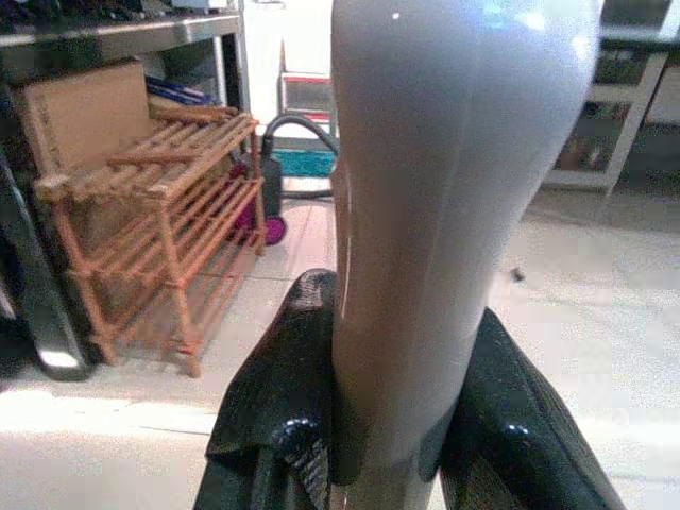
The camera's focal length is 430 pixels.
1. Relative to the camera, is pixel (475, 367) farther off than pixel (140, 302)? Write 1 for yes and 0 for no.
0
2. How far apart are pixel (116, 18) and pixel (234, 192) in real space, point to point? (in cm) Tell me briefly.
Somewhere around 46.8 centimetres.
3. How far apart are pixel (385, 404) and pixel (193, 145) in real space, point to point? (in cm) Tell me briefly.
Straight line: 97.2 centimetres.
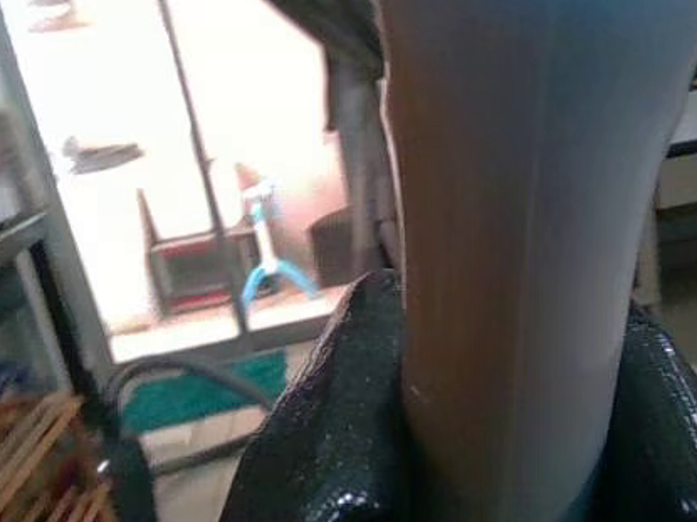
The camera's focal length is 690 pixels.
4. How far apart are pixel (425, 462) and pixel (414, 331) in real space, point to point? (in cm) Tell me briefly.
Somewhere around 1.3 centimetres.
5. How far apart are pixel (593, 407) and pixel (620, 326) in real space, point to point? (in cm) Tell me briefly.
Straight line: 0.8 centimetres.
